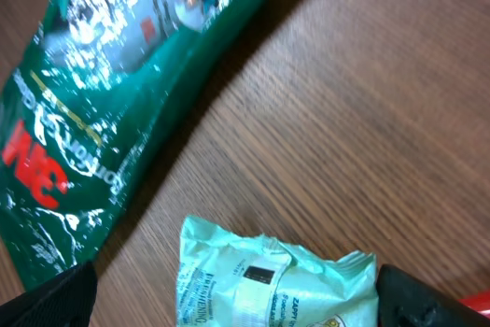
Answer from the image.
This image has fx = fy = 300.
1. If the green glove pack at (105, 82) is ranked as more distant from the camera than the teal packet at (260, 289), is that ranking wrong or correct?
correct
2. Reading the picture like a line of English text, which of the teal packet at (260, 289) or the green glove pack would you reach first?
the green glove pack
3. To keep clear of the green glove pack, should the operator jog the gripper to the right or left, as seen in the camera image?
right
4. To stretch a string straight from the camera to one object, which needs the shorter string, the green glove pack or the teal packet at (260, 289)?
the teal packet
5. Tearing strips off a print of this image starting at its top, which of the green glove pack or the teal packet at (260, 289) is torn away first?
the green glove pack
